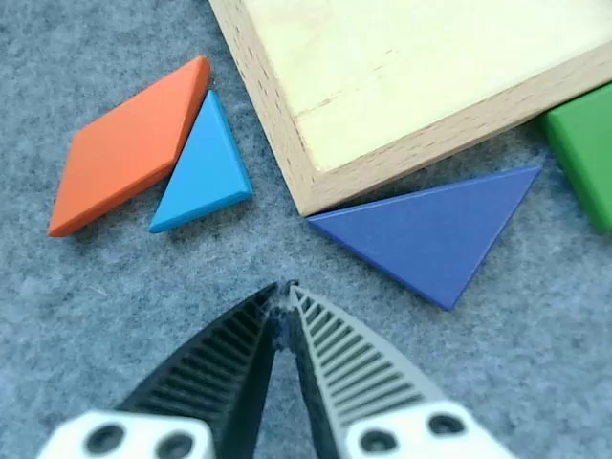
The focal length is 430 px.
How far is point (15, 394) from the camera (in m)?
0.148
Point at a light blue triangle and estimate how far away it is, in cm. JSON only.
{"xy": [203, 169], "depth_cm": 13.2}
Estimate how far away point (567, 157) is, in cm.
11.7
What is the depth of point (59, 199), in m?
0.140
